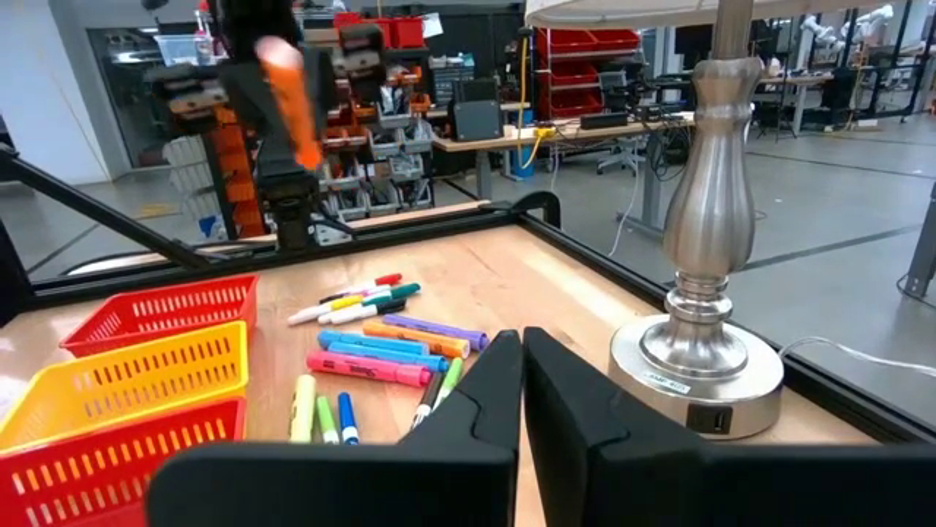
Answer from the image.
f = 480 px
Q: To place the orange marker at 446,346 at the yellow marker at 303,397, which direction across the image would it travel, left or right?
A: Left
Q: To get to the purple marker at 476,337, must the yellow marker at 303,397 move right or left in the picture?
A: Right
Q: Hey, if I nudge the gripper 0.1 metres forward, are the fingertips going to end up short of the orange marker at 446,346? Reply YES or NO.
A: YES
